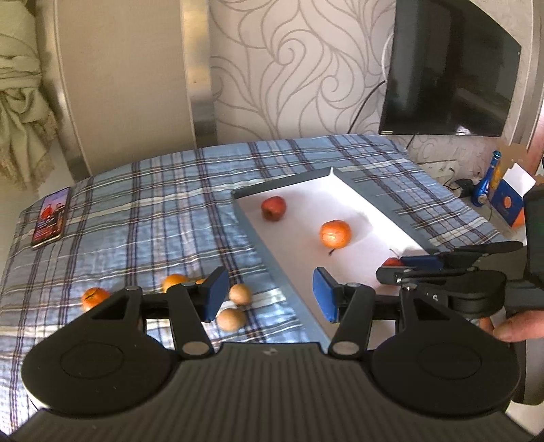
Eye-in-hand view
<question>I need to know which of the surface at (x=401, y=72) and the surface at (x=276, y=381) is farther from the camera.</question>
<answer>surface at (x=401, y=72)</answer>
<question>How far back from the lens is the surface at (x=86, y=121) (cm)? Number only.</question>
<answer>43.5</answer>
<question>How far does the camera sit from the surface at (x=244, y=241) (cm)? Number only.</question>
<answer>32.7</answer>
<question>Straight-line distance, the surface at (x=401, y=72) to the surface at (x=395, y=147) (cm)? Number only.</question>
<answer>21.8</answer>
